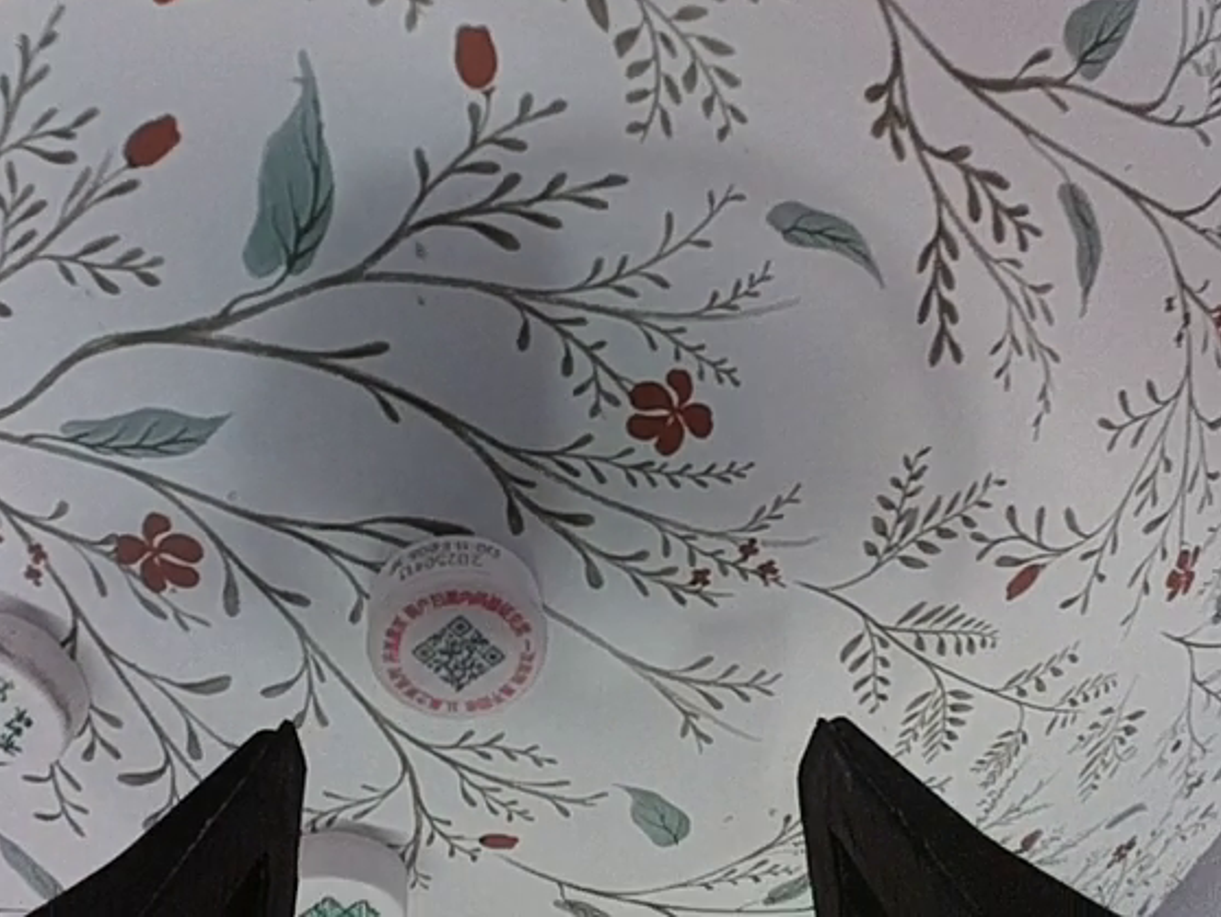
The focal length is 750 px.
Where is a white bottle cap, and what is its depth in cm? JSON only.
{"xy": [458, 622], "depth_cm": 11.1}
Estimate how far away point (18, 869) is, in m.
0.127
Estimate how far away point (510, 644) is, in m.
0.113
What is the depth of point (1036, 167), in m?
0.117
